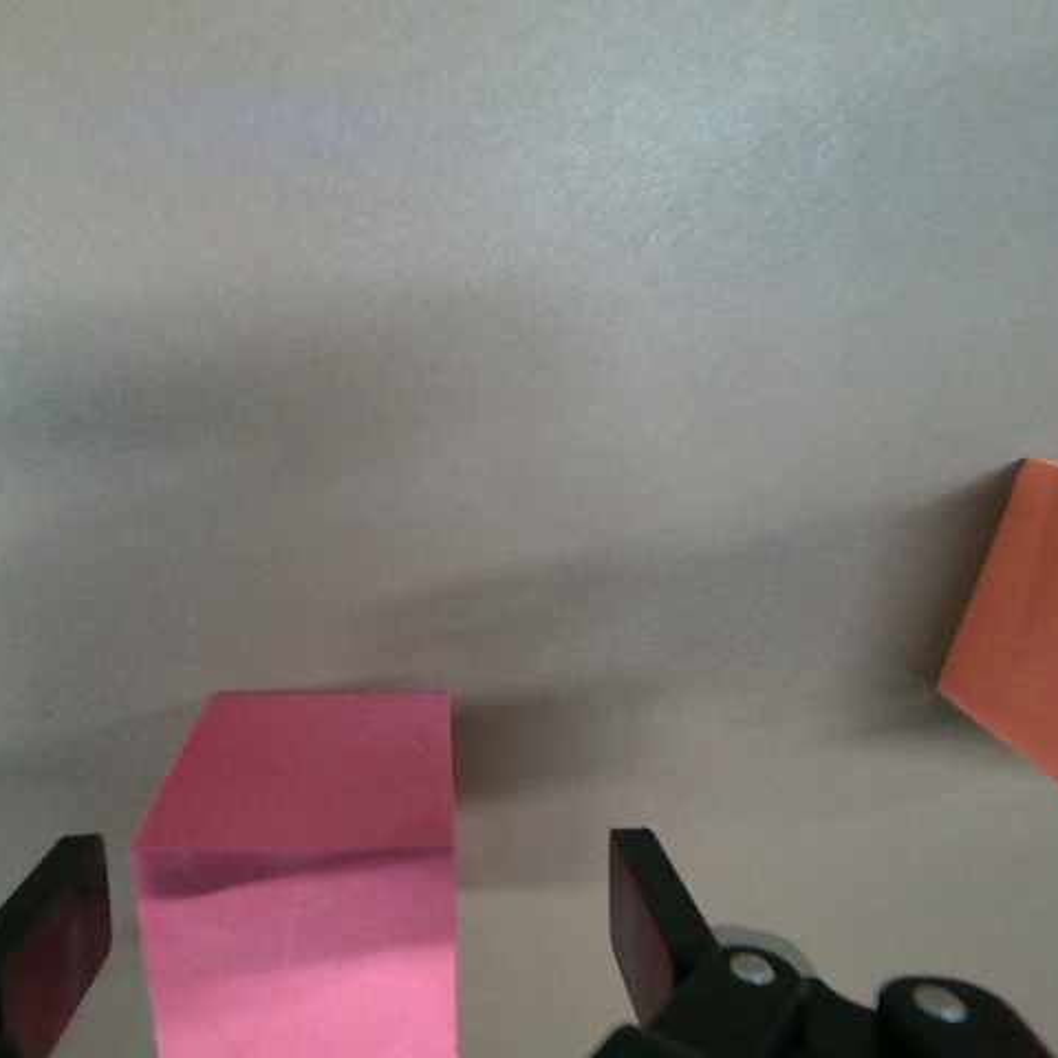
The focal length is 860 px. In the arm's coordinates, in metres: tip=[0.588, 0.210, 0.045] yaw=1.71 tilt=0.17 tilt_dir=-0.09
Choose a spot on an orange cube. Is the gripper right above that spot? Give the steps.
Orange cube: at (1041, 662)
Where the gripper would land: (361, 842)
Offset right in the picture ~ 0.138 m
Offset up in the picture ~ 0.028 m
Picture right, in the arm's axes = (cos(yaw), sin(yaw)) = (cos(1.71), sin(1.71)) = (-0.139, 0.990)
Picture up, in the arm's axes = (-sin(yaw), cos(yaw)) = (-0.990, -0.139)
Move = offset right * picture right + offset up * picture up = 0.138 * (-0.139, 0.990) + 0.028 * (-0.990, -0.139) = (-0.047, 0.133) m
Target = tip + move = (0.588, 0.210) + (-0.047, 0.133) = (0.541, 0.343) m
Distance to move = sqrt((-0.047)**2 + 0.133**2) = 0.141 m
Lined up (within 0.02 m)? 0.141 >= 0.02, so no
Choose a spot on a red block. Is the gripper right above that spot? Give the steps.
Red block: at (303, 871)
Where the gripper would land: (361, 842)
Offset right in the picture ~ -0.008 m
Offset up in the picture ~ 0.008 m, ignoring height (the point only appears below the landing spot because of the viewpoint)
Picture right, in the arm's axes = (cos(yaw), sin(yaw)) = (cos(1.71), sin(1.71)) = (-0.139, 0.990)
Picture up, in the arm's axes = (-sin(yaw), cos(yaw)) = (-0.990, -0.139)
Move = offset right * picture right + offset up * picture up = -0.008 * (-0.139, 0.990) + 0.008 * (-0.990, -0.139) = (-0.007, -0.009) m
Target = tip + move = (0.588, 0.210) + (-0.007, -0.009) = (0.581, 0.201) m
Distance to move = sqrt((-0.007)**2 + (-0.009)**2) = 0.011 m
Lined up (within 0.02 m)? 0.011 < 0.02, so yes
